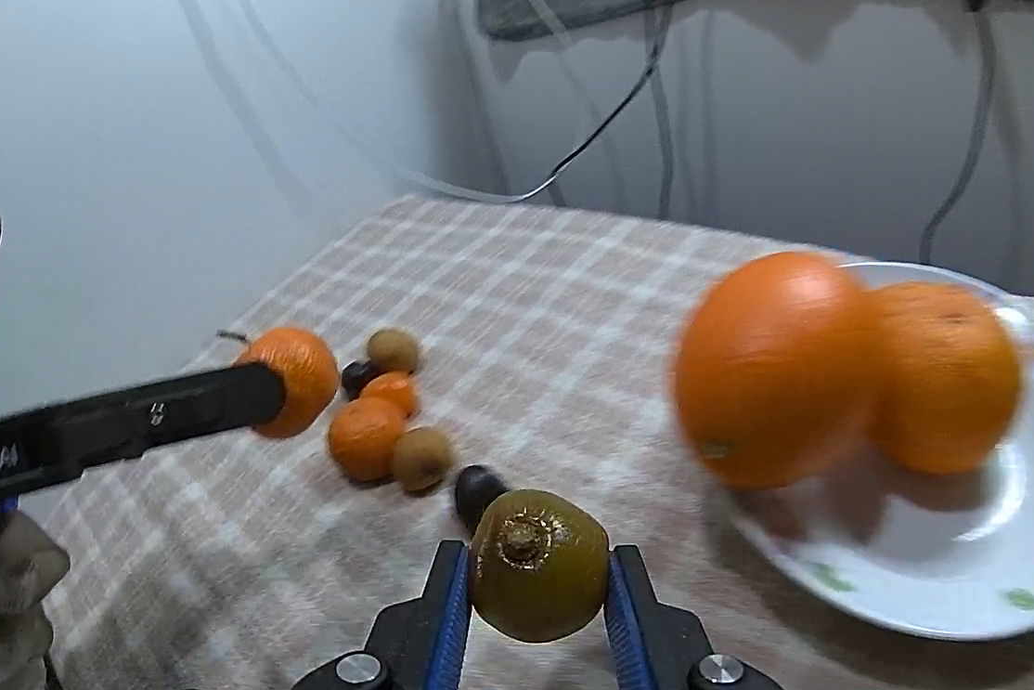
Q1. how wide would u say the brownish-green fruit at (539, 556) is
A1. It measures about 27 millimetres.

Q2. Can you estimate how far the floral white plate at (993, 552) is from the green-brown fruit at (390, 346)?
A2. Straight line: 290 millimetres.

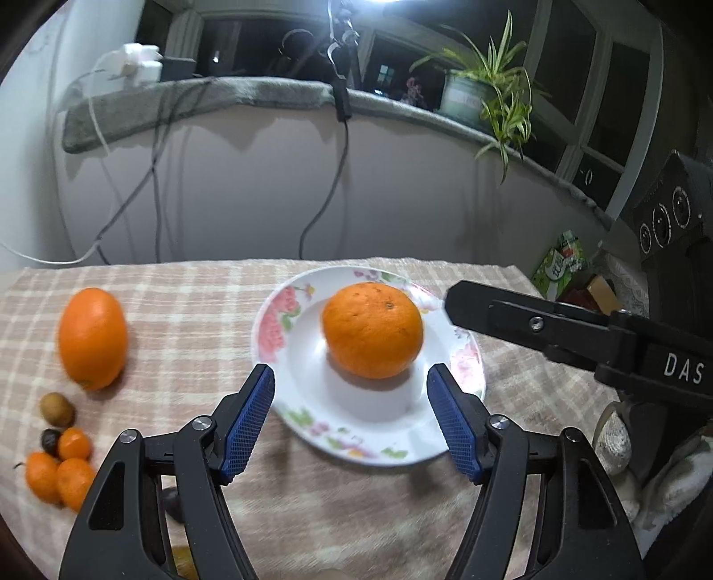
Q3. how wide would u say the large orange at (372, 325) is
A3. It measures about 67 millimetres.

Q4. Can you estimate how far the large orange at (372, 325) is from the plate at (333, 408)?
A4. Straight line: 64 millimetres.

